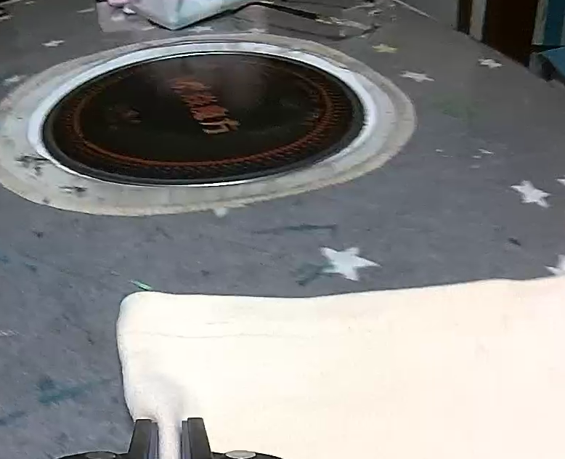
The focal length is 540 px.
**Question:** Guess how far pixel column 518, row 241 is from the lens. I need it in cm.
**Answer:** 26.5

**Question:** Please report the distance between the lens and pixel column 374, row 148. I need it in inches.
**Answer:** 13.2

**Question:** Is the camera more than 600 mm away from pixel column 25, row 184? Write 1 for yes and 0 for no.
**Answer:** 0

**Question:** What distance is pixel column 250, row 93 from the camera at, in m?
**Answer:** 0.407

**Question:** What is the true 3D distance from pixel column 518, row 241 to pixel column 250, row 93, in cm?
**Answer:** 23.0

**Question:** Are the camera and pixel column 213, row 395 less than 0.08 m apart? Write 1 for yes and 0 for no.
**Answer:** 0

